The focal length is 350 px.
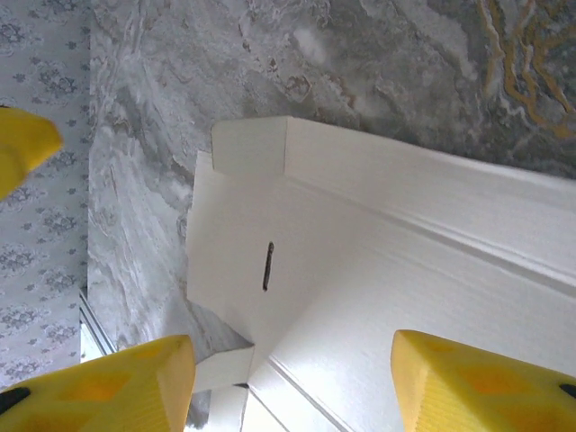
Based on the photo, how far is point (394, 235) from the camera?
0.184m

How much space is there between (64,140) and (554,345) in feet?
2.170

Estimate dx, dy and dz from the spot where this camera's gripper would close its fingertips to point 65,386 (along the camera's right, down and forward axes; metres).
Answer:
(-0.043, -0.003, -0.028)

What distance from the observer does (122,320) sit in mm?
506

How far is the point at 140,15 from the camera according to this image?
0.373 meters

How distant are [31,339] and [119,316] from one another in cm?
26.9

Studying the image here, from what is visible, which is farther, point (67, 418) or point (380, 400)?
point (380, 400)

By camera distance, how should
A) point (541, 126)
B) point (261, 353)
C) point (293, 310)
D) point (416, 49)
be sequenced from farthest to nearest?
1. point (261, 353)
2. point (293, 310)
3. point (416, 49)
4. point (541, 126)

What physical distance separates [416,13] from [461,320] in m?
0.146

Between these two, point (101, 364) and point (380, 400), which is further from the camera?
point (380, 400)

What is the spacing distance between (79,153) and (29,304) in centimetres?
28.6

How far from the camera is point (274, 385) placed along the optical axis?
0.268m

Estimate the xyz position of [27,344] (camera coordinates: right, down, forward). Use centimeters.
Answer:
(-48.2, 23.6, 64.1)

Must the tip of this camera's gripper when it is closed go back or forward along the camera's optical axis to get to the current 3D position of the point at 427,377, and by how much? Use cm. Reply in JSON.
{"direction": "back", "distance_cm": 2.2}

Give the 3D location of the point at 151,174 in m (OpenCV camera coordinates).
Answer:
(-0.153, -0.047, 0.390)

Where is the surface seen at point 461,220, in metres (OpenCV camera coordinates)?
(0.078, 0.002, 0.159)

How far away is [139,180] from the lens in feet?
1.360

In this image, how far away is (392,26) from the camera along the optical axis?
17.3cm

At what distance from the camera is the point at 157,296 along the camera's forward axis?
41.2cm

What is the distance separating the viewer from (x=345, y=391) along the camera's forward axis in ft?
0.715

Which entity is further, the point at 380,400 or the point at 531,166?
the point at 380,400

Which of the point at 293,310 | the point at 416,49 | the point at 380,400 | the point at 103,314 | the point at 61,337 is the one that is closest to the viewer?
the point at 416,49

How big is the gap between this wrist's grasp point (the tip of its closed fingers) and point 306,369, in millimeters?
164

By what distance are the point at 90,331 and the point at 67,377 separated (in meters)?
0.688

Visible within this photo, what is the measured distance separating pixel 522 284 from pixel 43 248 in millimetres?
696

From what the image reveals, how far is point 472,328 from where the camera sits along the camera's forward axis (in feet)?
0.525

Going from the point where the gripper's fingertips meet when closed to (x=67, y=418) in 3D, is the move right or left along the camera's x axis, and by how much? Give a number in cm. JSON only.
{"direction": "left", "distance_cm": 3.8}
